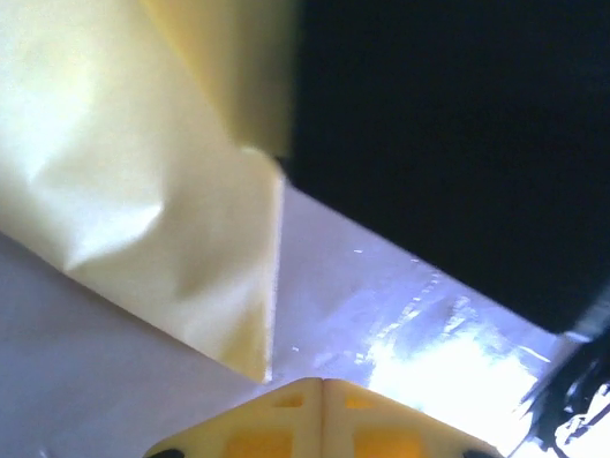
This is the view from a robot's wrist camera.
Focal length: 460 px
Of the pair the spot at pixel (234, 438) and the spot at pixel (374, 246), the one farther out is the spot at pixel (374, 246).
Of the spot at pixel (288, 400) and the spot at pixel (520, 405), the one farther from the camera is the spot at pixel (520, 405).
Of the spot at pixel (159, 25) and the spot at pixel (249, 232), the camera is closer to the spot at pixel (159, 25).
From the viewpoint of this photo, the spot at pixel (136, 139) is 6.6 cm away.
